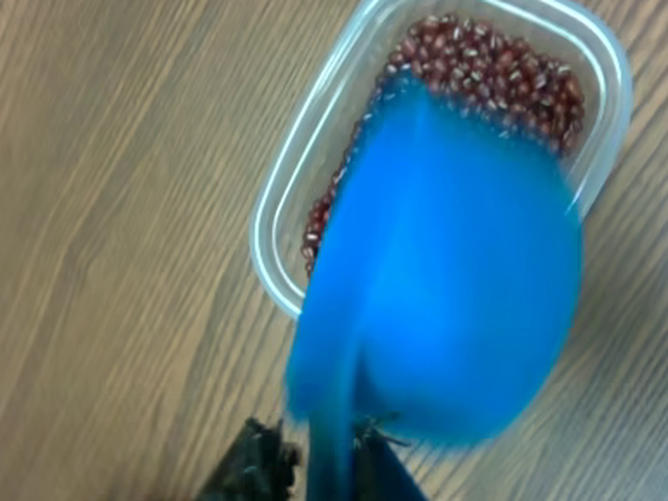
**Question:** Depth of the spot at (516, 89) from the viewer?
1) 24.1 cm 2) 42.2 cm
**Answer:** 1

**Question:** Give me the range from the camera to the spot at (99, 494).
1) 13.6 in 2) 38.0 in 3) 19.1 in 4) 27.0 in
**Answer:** 1

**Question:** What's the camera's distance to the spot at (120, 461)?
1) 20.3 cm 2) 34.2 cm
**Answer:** 2

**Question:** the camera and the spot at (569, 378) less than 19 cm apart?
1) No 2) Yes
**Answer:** 1

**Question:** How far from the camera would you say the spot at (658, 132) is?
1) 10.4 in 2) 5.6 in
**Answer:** 1

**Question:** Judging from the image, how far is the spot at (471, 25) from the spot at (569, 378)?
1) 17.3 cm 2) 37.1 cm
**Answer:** 1

